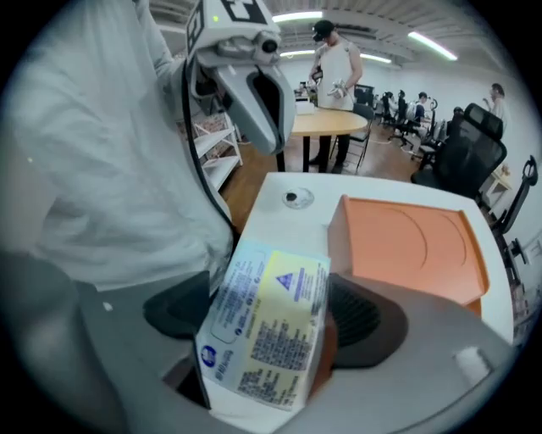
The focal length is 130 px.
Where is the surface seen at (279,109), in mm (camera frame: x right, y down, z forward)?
(9, -119, 122)

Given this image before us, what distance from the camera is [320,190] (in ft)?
0.845

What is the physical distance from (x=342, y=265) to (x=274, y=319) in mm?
86

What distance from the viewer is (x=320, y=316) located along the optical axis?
0.073 meters

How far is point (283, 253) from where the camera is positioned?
0.360ft

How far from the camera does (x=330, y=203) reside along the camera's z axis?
0.233 meters

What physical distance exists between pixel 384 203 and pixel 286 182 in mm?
197

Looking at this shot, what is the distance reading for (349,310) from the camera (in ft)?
0.167

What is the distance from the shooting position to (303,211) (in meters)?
0.230

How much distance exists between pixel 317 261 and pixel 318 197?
17.0cm

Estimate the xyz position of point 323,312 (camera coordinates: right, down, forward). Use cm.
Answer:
(3.9, 7.3, 7.7)

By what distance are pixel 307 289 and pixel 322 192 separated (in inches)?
8.22

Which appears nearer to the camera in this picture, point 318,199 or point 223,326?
point 223,326

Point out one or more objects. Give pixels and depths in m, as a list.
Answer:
- tissue pack [266,326]: 0.073 m

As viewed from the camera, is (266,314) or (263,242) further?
(263,242)

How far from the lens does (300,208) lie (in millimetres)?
235

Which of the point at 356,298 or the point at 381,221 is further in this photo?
the point at 381,221

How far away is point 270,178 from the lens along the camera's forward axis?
0.996 feet
